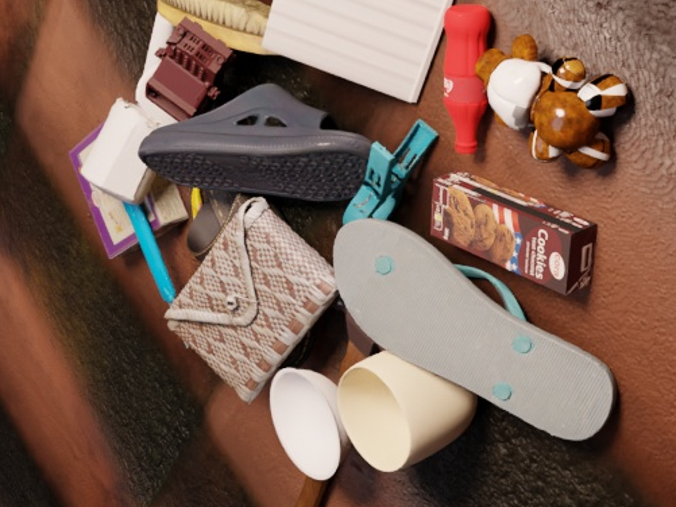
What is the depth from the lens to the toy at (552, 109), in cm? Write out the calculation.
Edges: (475, 72), (607, 134)
Actual size parallel to the image plane ≈ 10.8 cm
Size in the image = sqrt((607 - 475)^2 + (134 - 72)^2) = 146 px
Focal length ≈ 1240 px
Distance from the camera = focal length * actual size / size in the image = 1240 * 10.8 / 146 = 91.7 cm
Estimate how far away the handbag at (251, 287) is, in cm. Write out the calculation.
Edges: (299, 235), (200, 358)
Actual size parallel to the image plane ≈ 15.4 cm
Size in the image = sqrt((299 - 200)^2 + (358 - 235)^2) = 158 px
Distance from the camera = focal length * actual size / size in the image = 1240 * 15.4 / 158 = 120.9 cm
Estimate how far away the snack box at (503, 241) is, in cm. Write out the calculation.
Edges: (433, 199), (594, 264)
Actual size parallel to the image plane ≈ 13.9 cm
Size in the image = sqrt((594 - 433)^2 + (264 - 199)^2) = 174 px
Distance from the camera = focal length * actual size / size in the image = 1240 * 13.9 / 174 = 99.1 cm
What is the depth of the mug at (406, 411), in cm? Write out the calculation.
Edges: (340, 378), (459, 436)
Actual size parallel to the image plane ≈ 11.7 cm
Size in the image = sqrt((459 - 340)^2 + (436 - 378)^2) = 132 px
Distance from the camera = focal length * actual size / size in the image = 1240 * 11.7 / 132 = 109.9 cm
